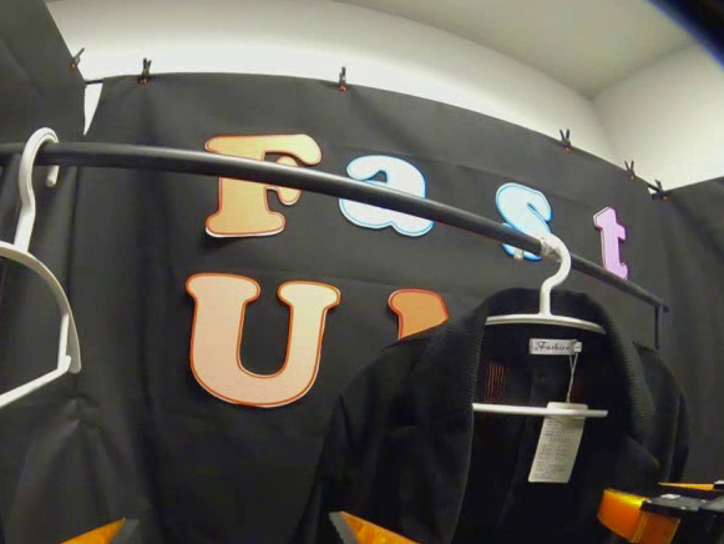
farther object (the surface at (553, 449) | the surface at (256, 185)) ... surface at (256, 185)
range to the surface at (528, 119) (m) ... 1.301
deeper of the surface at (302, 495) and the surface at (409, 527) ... surface at (302, 495)
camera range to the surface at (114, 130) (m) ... 0.900
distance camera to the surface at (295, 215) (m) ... 0.940
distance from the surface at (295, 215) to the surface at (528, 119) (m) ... 1.027
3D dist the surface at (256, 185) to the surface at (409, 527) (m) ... 0.866
